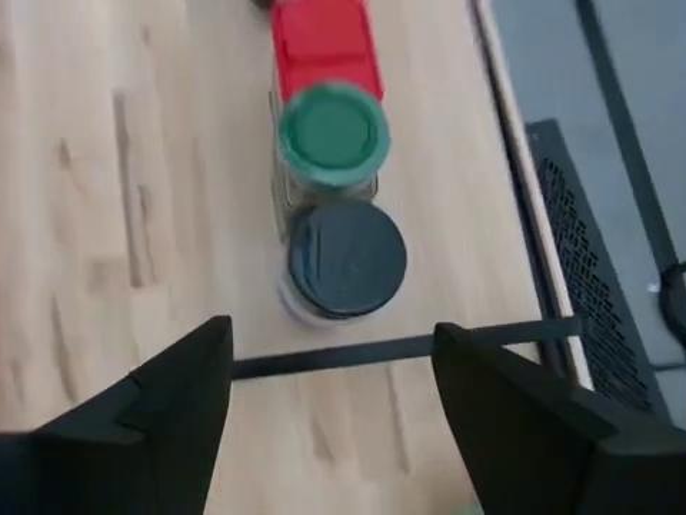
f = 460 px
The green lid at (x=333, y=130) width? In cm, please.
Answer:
4.3 cm
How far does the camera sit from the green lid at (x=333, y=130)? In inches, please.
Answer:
7.2 in
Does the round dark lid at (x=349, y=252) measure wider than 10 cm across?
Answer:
no
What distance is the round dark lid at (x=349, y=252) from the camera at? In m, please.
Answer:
0.171 m
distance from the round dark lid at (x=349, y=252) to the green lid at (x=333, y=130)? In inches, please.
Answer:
2.0 in
